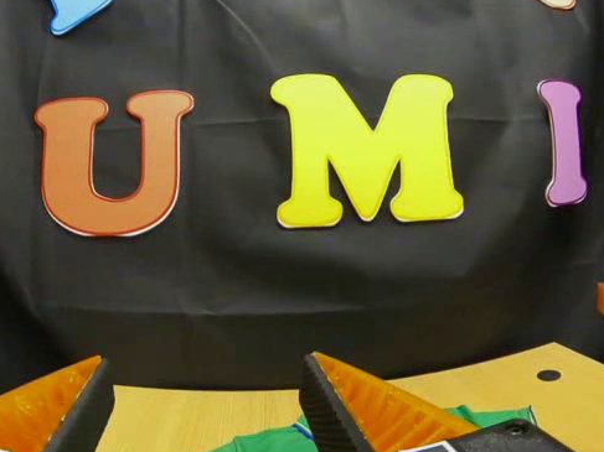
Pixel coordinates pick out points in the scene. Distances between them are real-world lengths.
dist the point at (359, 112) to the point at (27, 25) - 78 centimetres.
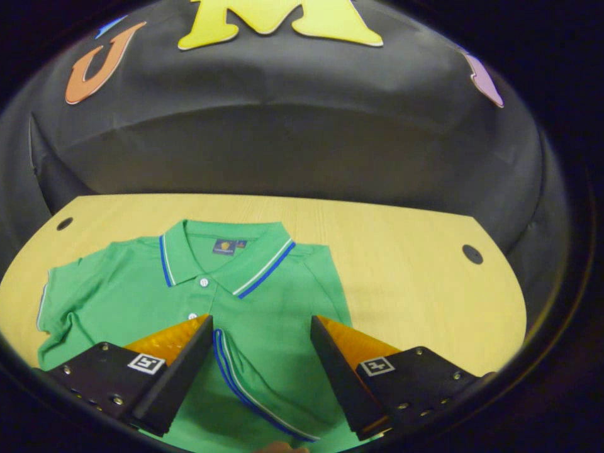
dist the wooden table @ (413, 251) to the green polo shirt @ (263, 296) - 24 centimetres.
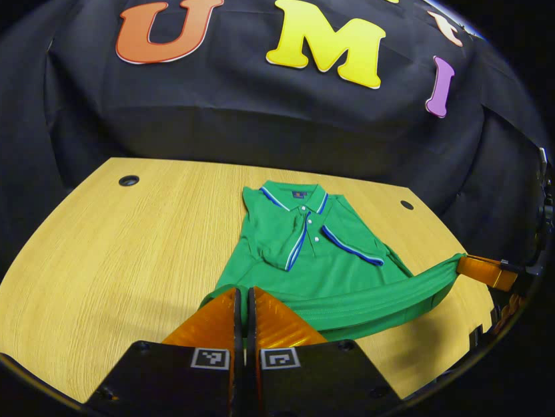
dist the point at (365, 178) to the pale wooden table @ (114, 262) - 81 centimetres.
